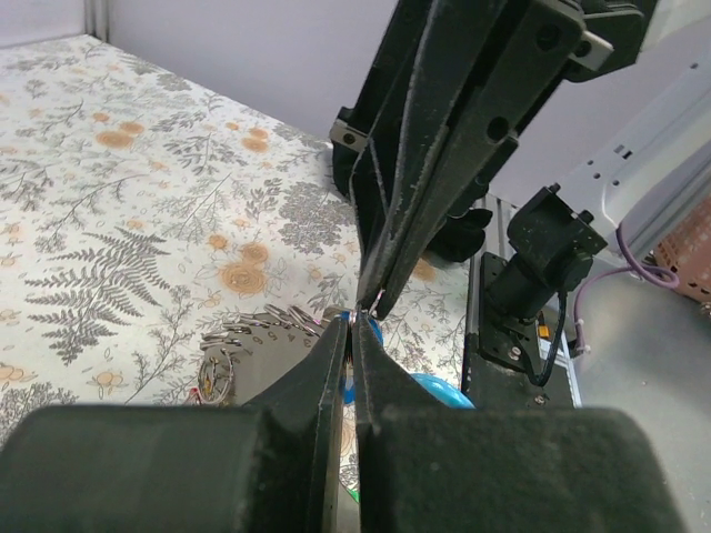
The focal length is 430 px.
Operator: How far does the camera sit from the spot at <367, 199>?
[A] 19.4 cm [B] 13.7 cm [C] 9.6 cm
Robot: [A] 19.4 cm
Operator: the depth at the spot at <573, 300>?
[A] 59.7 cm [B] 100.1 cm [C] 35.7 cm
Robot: [A] 59.7 cm
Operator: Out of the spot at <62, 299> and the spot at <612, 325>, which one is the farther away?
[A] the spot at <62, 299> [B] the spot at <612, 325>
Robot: [B] the spot at <612, 325>
